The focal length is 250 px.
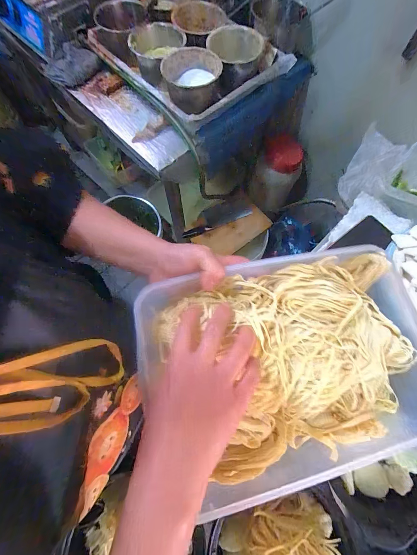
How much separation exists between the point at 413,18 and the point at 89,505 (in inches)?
43.50

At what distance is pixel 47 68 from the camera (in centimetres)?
71.6

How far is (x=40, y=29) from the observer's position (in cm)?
65.6

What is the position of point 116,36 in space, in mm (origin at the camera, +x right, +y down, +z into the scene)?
(-214, -571, 597)

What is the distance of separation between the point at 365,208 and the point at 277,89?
1.367 feet

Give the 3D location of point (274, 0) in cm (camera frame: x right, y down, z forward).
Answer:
(18.9, -78.3, 69.0)

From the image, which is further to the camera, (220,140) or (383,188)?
(220,140)

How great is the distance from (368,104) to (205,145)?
0.537 metres

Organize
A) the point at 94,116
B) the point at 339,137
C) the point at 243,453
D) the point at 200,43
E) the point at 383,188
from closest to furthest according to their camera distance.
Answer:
1. the point at 243,453
2. the point at 383,188
3. the point at 200,43
4. the point at 94,116
5. the point at 339,137

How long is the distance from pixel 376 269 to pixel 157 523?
31.9 cm

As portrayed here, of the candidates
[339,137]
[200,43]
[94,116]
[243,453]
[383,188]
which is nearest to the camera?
[243,453]

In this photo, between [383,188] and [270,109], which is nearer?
[383,188]

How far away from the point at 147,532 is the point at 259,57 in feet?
2.920

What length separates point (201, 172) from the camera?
2.560 feet

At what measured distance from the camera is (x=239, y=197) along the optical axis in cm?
109.4

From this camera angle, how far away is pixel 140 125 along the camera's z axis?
668 mm

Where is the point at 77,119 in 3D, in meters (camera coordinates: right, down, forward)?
(-0.624, -0.765, 1.236)

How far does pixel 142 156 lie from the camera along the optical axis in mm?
632

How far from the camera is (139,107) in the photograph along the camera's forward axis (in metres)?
0.652

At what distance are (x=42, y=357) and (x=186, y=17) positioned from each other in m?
0.933

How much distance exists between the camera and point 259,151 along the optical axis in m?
0.857

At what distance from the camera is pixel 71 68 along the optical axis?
71.0 centimetres

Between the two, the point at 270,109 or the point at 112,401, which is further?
the point at 270,109
